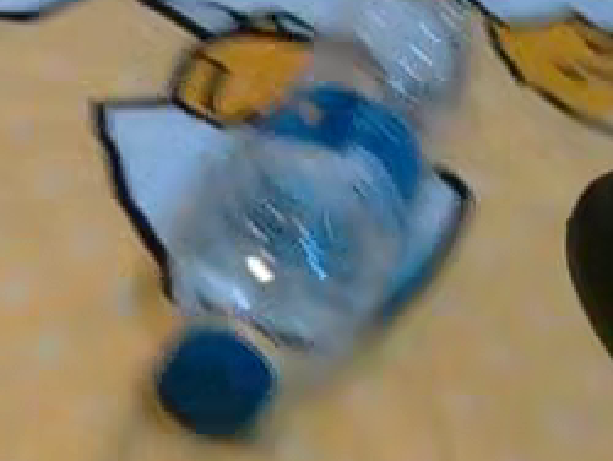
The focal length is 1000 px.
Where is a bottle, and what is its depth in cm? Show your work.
Location: (285, 243)
Edge pixels: (222, 160), (400, 258)
Size in the image = √((400 - 222)² + (258 - 160)²) = 203 px
Physical size ≈ 6.3 cm
Depth = focal length · physical size / size in the image = 1000 · 6.3 / 203 = 31.0 cm
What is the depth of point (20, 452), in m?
0.247
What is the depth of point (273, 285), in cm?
28.9
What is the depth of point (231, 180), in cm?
30.9
